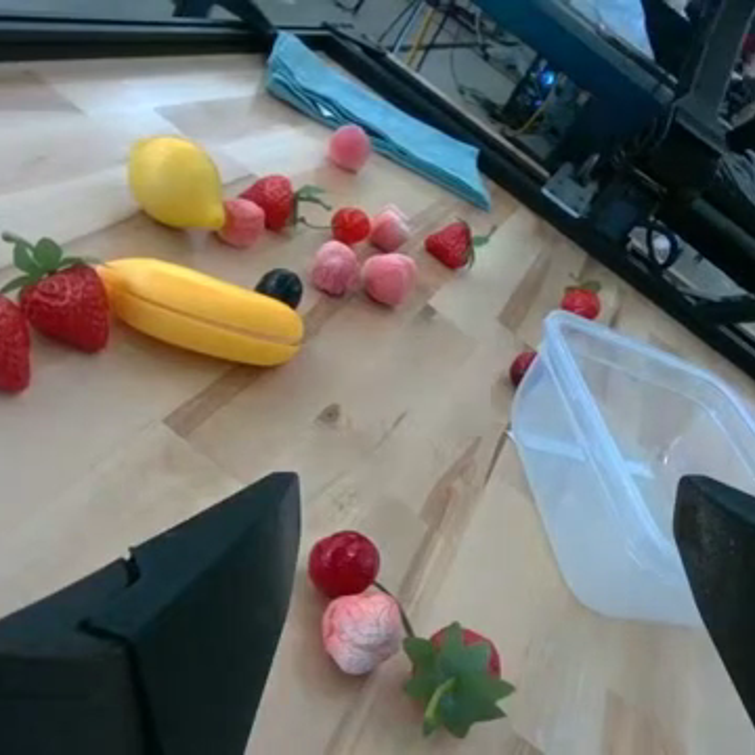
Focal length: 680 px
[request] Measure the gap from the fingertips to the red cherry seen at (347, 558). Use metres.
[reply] 0.189 m
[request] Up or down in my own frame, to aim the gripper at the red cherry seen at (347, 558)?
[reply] down
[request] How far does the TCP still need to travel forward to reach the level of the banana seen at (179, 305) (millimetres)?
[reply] 226 mm
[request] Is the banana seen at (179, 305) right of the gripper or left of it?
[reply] left
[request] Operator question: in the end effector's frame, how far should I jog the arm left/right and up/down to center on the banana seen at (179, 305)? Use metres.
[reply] 0.133 m to the left and 0.021 m down
